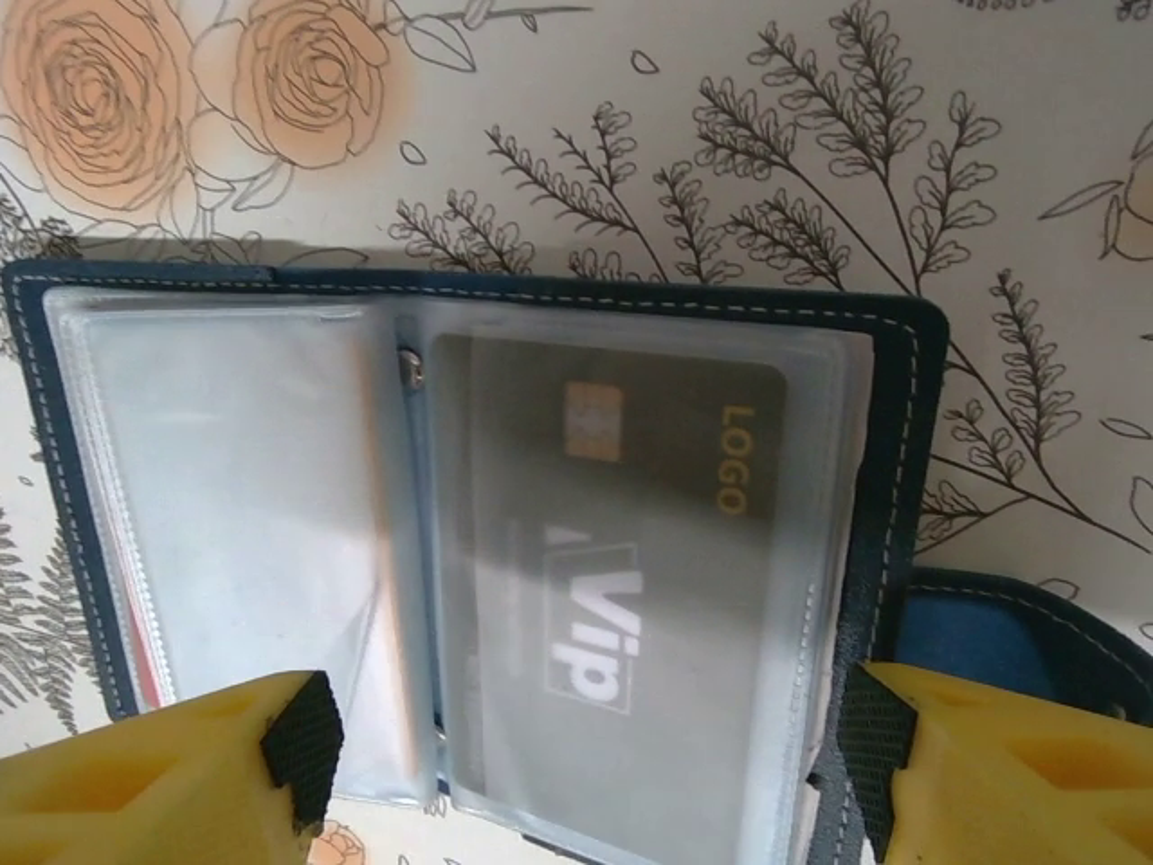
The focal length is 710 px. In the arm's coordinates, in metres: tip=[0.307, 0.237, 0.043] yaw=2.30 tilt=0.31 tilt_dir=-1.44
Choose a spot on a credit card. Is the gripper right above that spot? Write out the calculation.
Credit card: pixel (622, 467)
Spot straight below the gripper: (614, 639)
Offset right in the picture: about 0.001 m
Offset up in the picture: about 0.028 m
Picture right, in the arm's axes = (cos(yaw), sin(yaw)) = (cos(2.30), sin(2.30)) = (-0.666, 0.746)
Picture up, in the arm's axes = (-sin(yaw), cos(yaw)) = (-0.746, -0.666)
Move = offset right * picture right + offset up * picture up = 0.001 * (-0.666, 0.746) + 0.028 * (-0.746, -0.666) = (-0.022, -0.018) m
Target = tip + move = (0.307, 0.237) + (-0.022, -0.018) = (0.285, 0.219) m
Length of the move = sqrt((-0.022)^2 + (-0.018)^2) = 0.028 m
Lined up (within 0.02 m)? 0.028 >= 0.02, so no
